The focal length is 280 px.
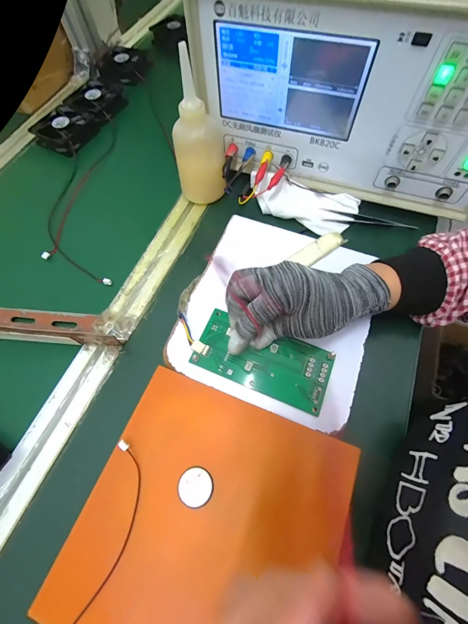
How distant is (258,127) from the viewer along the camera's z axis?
0.352 metres

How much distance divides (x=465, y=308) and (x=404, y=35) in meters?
0.245

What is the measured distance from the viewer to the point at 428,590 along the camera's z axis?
0.163m

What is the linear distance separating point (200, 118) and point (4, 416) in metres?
0.392

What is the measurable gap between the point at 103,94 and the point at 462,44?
0.527 m

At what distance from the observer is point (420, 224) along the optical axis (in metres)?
0.360

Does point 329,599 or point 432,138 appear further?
point 432,138

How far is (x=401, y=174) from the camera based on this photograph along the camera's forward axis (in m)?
0.335

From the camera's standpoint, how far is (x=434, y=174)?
32.3 centimetres

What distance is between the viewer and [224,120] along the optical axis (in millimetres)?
358

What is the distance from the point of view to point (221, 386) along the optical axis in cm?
27.8

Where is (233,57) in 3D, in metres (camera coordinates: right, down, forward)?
(0.000, -0.267, 0.299)

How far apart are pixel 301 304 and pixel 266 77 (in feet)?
0.826

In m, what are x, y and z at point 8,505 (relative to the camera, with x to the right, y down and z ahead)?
(-0.203, 0.174, 0.256)

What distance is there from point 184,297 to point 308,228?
18.6cm

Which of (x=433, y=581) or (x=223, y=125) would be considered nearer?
(x=433, y=581)

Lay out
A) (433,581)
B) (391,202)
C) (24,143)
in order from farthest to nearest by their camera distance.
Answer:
1. (24,143)
2. (391,202)
3. (433,581)

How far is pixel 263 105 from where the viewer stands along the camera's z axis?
0.329 meters

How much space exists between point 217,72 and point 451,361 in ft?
3.129

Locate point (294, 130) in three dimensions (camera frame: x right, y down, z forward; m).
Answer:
(0.072, -0.216, 0.339)

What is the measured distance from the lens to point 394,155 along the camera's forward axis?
32.2 centimetres

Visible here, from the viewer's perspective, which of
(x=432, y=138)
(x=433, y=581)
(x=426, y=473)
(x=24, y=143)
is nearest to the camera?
(x=433, y=581)

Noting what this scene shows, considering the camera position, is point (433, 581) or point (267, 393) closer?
point (433, 581)
